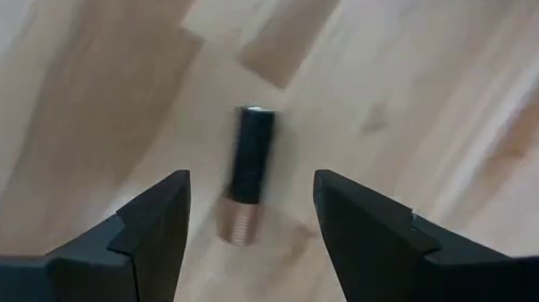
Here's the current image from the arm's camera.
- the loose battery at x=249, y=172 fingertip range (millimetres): 12
